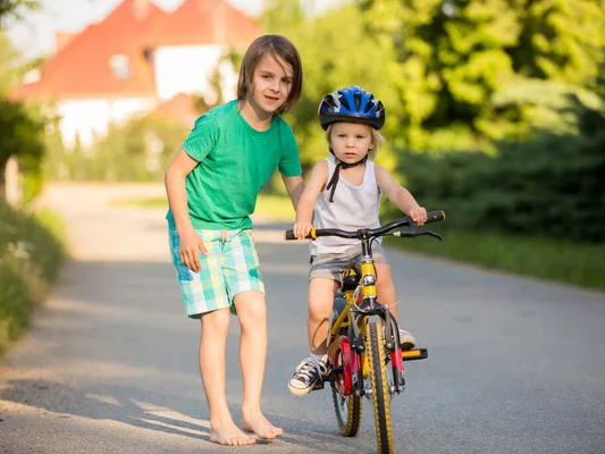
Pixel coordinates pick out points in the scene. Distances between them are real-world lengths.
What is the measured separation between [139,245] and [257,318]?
14.4 metres

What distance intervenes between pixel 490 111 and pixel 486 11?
3.71m

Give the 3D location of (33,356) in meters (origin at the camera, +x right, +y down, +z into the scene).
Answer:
(-1.92, 0.93, 8.43)

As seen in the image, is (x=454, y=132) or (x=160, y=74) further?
(x=160, y=74)

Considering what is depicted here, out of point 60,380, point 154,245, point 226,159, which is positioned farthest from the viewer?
point 154,245

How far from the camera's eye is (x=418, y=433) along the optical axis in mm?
5737

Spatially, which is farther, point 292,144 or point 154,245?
point 154,245

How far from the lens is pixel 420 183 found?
72.2 ft

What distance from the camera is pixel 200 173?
5.58 metres

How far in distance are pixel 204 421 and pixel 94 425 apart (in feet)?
1.86

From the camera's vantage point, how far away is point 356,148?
5.44 metres

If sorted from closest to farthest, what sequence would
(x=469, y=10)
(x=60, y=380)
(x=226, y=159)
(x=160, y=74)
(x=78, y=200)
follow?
(x=226, y=159), (x=60, y=380), (x=469, y=10), (x=78, y=200), (x=160, y=74)

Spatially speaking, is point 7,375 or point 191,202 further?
point 7,375

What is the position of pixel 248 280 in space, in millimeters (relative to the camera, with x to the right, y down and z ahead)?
(-261, 258, 5651)

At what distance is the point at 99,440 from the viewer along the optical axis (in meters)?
5.70

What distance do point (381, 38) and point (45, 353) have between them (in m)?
25.2

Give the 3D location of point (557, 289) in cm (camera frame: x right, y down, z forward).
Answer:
(264, 65, 1216)

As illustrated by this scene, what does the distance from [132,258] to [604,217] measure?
6.85 metres

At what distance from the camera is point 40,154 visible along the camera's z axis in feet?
61.6

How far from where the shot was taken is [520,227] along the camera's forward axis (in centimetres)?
1909

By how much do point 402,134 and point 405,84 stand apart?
150 cm

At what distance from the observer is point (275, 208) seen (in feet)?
107

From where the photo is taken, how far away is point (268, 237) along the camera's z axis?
21.1 metres
